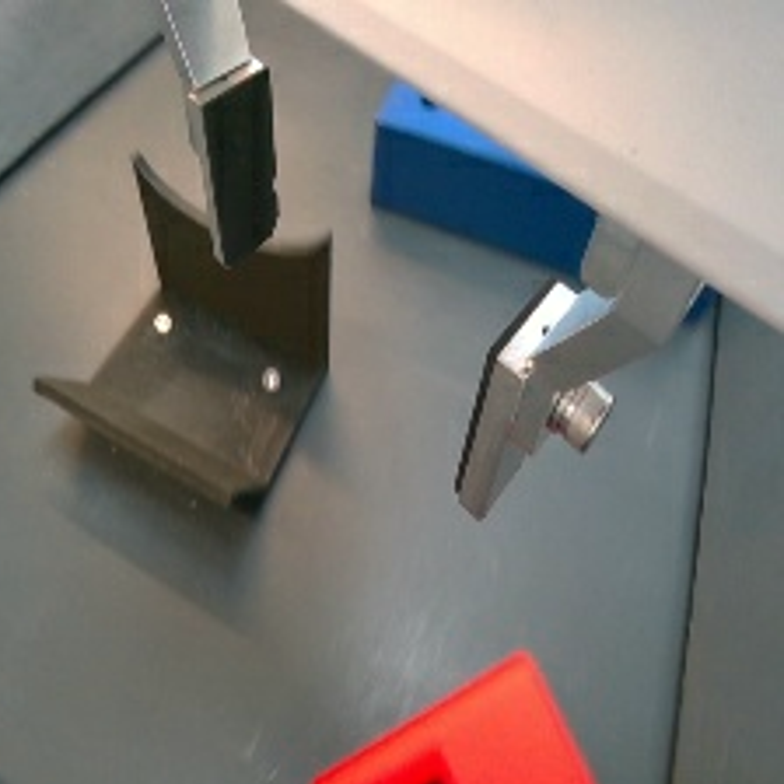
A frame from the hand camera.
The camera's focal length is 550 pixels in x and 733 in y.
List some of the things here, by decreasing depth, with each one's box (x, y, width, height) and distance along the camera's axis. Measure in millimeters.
1. blue block: [371, 84, 224, 196], 365 mm
2. black bracket: [35, 158, 297, 346], 317 mm

